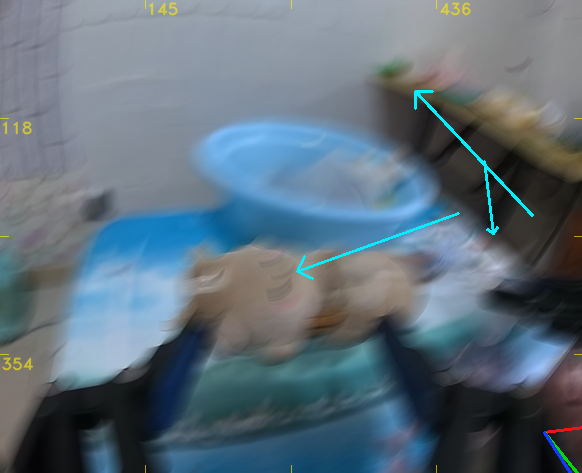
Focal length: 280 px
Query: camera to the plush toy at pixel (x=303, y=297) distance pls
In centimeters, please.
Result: 10.1
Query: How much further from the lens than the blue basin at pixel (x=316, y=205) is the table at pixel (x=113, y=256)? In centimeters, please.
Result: 6.0
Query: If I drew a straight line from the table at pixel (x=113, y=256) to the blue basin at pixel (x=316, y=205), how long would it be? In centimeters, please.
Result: 22.2
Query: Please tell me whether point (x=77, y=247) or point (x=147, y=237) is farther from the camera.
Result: point (x=77, y=247)
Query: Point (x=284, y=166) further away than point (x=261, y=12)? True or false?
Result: false
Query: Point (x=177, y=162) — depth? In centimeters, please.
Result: 73.7
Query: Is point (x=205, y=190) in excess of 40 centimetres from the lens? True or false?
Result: true
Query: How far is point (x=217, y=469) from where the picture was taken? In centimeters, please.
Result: 12.7
